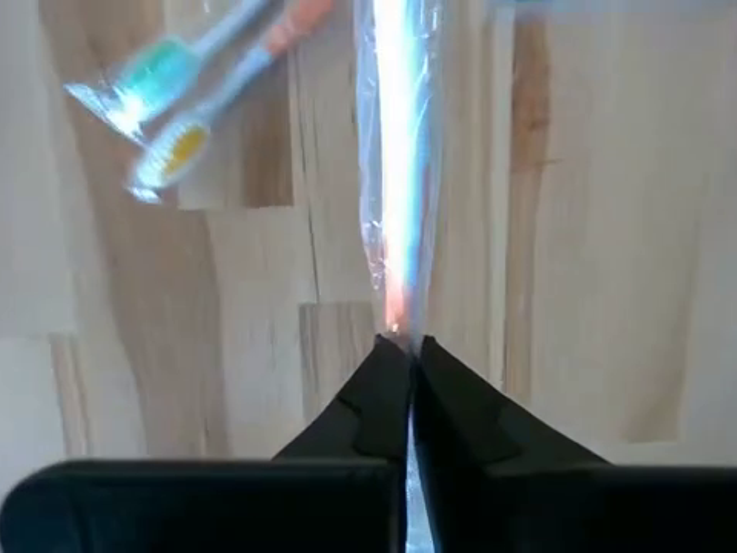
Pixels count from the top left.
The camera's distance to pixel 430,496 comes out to 8 cm.
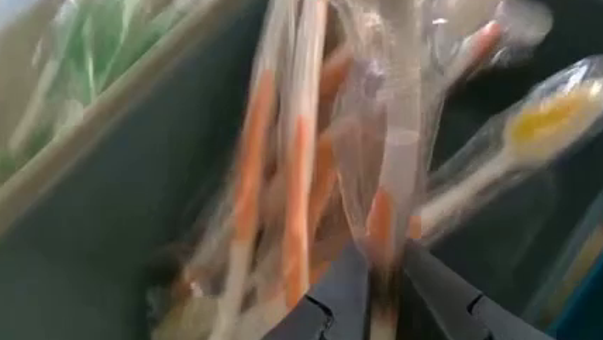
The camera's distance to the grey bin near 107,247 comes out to 18 cm.
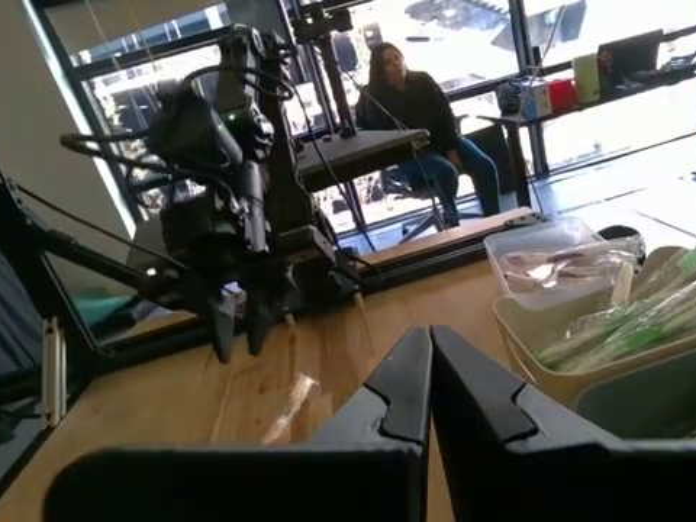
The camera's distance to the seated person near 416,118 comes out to 268 cm.
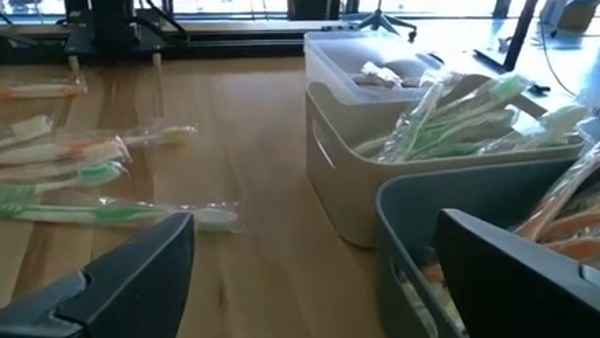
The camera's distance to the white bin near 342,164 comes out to 30 cm.
